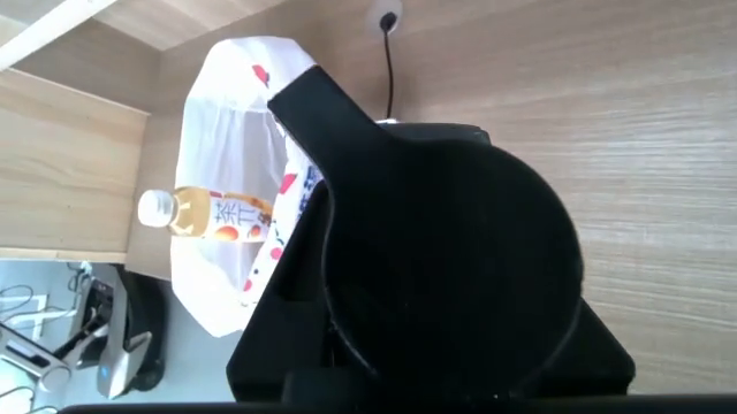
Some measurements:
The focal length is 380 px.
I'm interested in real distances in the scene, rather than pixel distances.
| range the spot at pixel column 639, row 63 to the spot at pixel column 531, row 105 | 9.4 cm |
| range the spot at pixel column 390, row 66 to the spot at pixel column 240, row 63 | 18.9 cm |
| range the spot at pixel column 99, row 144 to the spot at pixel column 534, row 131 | 77.4 cm |
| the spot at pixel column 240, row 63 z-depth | 46.6 cm |
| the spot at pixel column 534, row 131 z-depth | 37.3 cm |
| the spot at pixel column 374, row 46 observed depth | 51.4 cm |
